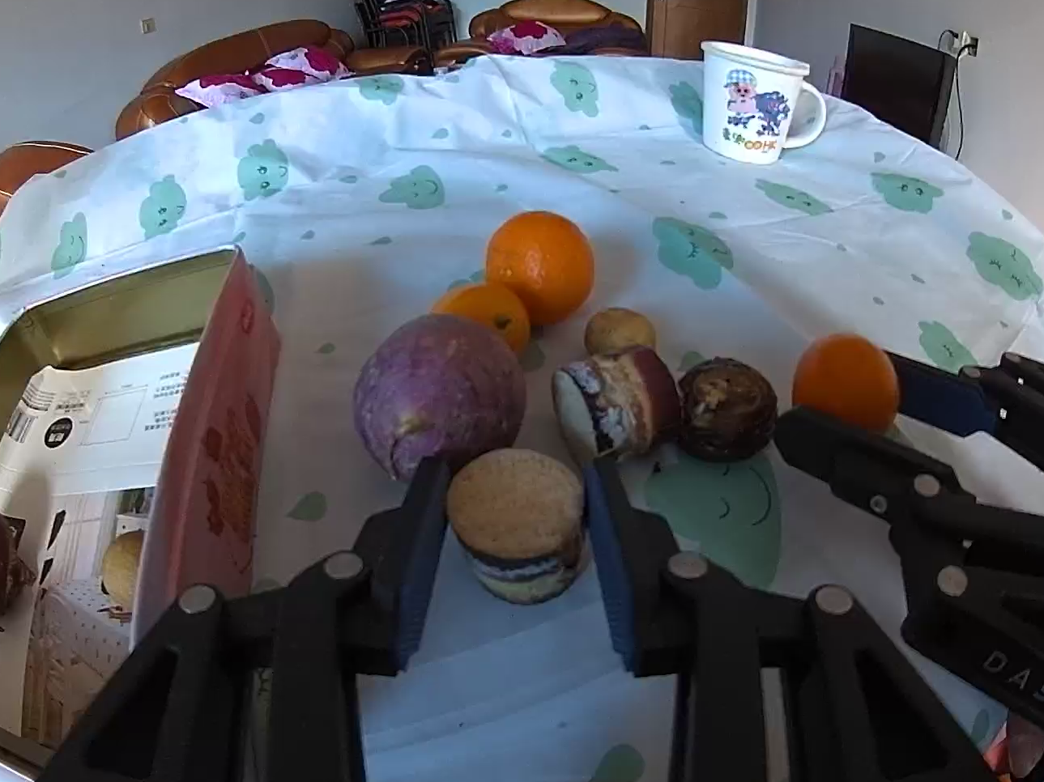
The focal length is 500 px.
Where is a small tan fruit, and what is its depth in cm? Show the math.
Position in the image: (618, 331)
Opposite edges: (584, 334), (654, 325)
Apparent span = √((654 − 584)² + (334 − 325)²) = 71 px
Physical span ≈ 2.6 cm
Depth = focal length × physical span ÷ apparent span = 500 × 2.6 ÷ 71 = 18.3 cm
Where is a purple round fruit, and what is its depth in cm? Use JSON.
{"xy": [440, 392], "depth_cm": 12.3}
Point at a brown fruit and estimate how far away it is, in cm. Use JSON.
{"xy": [727, 408], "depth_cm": 14.5}
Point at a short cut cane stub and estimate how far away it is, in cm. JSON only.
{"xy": [517, 524], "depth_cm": 10.8}
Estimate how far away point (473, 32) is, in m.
3.402
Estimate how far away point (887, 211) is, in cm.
30.1
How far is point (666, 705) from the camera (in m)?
0.096
